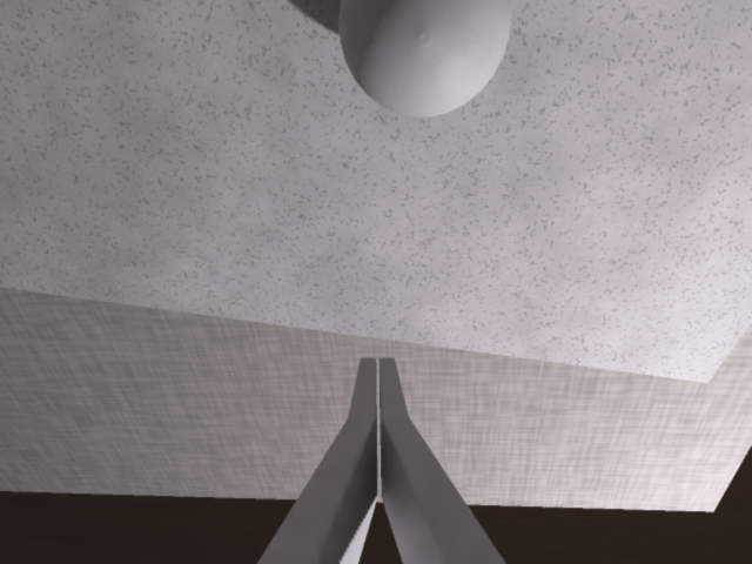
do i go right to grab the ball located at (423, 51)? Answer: yes
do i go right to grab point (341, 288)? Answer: no
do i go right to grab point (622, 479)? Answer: yes
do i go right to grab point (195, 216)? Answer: no
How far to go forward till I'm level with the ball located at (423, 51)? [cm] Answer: Roughly 6.2 centimetres.
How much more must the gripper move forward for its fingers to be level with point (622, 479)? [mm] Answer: Approximately 203 millimetres.
